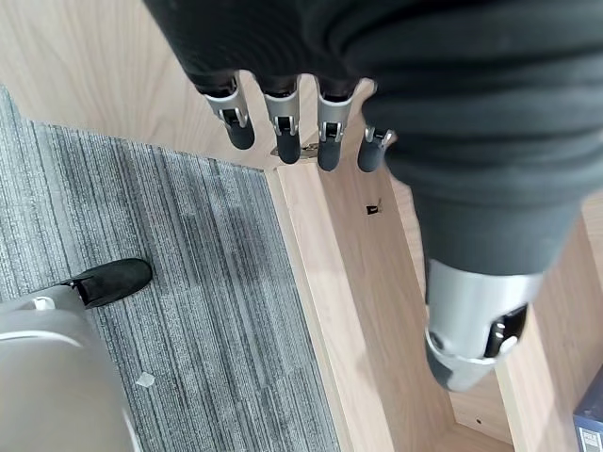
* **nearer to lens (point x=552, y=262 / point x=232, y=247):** Point x=552, y=262
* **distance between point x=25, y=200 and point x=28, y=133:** 112 mm
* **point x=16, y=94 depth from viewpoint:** 389 mm
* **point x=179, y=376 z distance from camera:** 549 mm
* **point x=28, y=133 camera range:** 478 mm
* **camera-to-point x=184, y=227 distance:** 584 mm
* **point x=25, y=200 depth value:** 468 mm
